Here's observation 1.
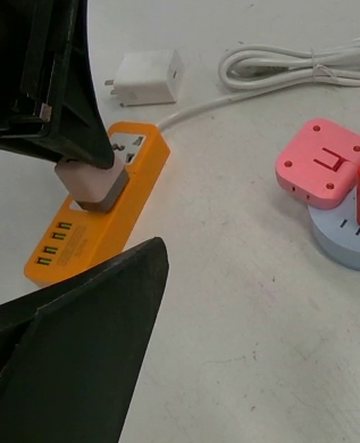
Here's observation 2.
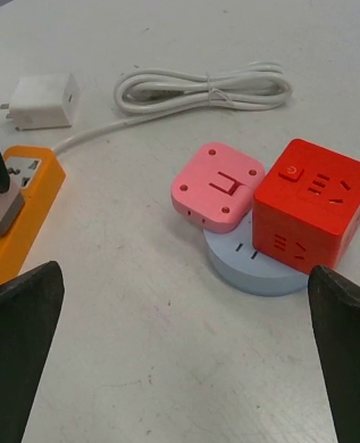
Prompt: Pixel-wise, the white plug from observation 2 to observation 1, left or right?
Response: Right.

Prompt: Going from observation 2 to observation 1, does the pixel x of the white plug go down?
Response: No.

